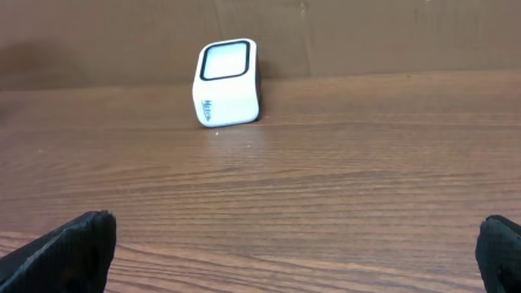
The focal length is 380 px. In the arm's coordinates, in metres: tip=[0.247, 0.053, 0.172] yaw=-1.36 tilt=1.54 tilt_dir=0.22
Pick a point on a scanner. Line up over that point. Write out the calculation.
Scanner: at (228, 84)
Where the gripper would land: below the image
Gap right in the image ≈ -0.117 m
Gap up in the image ≈ 0.399 m
Image right, in the arm's axes = (cos(yaw), sin(yaw)) = (cos(-1.36), sin(-1.36)) = (0.209, -0.978)
Image up, in the arm's axes = (-sin(yaw), cos(yaw)) = (0.978, 0.209)
Move = gap right × image right + gap up × image up = -0.117 × (0.209, -0.978) + 0.399 × (0.978, 0.209) = (0.366, 0.198) m
New position = tip + move = (0.247, 0.053) + (0.366, 0.198) = (0.613, 0.251) m
Distance to move = √(0.366² + 0.198²) = 0.416 m
Lined up to begin with (within 0.02 m)? 0.416 ≥ 0.02, so no
